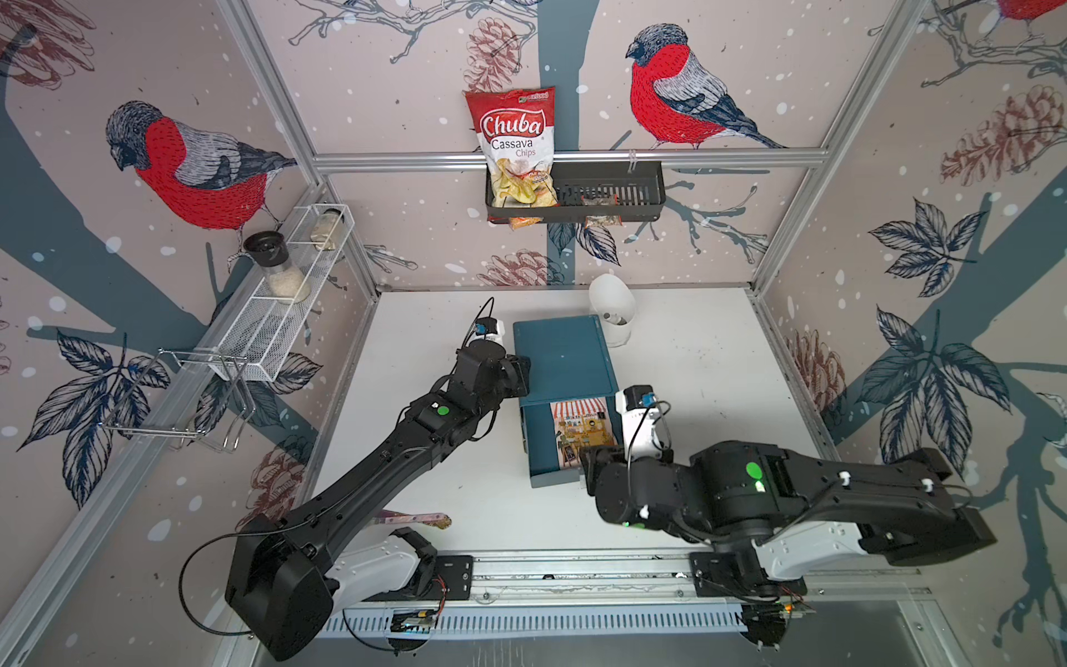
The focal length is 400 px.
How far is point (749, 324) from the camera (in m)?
1.142
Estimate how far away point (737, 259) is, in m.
1.223
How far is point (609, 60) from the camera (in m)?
0.830
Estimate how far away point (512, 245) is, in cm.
117.6
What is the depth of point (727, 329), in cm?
113.5
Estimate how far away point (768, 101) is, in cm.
88.2
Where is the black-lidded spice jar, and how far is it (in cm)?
(287, 283), 74.1 cm
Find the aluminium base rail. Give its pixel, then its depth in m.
(638, 570), 0.757 m
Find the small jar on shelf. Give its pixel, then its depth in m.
(323, 237), 0.843 m
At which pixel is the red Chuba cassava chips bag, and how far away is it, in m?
(516, 125), 0.822 m
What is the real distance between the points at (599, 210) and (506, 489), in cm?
64.6
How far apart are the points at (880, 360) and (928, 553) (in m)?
0.528
